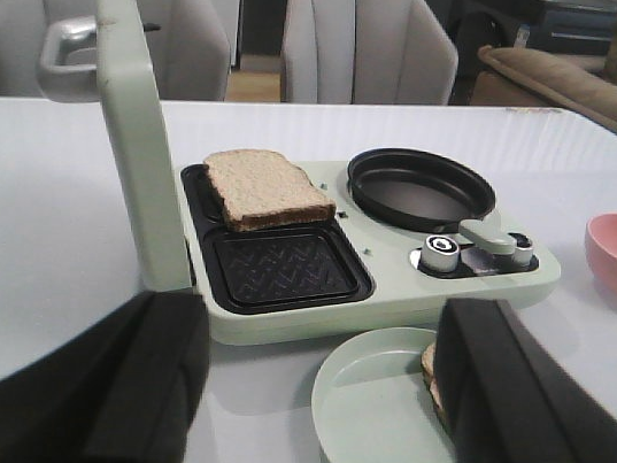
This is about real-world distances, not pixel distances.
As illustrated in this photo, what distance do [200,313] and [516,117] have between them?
42.83 inches

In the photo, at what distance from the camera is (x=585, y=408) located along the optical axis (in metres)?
0.081

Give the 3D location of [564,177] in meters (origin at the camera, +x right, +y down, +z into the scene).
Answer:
(0.400, -0.084, 0.869)

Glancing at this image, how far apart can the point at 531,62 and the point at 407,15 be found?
1.919 feet

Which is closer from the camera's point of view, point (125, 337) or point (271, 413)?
point (125, 337)

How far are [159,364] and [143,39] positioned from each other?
1.026 ft

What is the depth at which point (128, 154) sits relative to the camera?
0.328 metres

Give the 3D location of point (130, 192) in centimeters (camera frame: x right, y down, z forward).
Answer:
(-10.7, -2.4, 34.4)

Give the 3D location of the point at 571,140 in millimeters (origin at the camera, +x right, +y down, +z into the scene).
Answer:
(479, -165, 1011)

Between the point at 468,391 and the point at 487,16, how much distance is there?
2.389m

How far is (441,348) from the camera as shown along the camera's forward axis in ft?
0.371

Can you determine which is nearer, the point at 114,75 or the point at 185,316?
the point at 185,316

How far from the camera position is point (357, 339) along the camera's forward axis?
18.39 inches

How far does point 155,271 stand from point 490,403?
320 mm

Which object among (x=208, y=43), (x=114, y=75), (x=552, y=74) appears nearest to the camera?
(x=114, y=75)

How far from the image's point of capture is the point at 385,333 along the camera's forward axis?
1.573 ft

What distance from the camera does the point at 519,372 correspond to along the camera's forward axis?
90mm

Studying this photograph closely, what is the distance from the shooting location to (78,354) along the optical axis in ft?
0.287

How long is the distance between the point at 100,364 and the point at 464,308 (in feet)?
0.213

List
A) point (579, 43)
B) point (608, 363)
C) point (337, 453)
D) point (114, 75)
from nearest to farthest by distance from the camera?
1. point (114, 75)
2. point (337, 453)
3. point (608, 363)
4. point (579, 43)

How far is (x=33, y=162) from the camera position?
0.700 m

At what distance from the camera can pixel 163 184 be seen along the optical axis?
0.343 metres
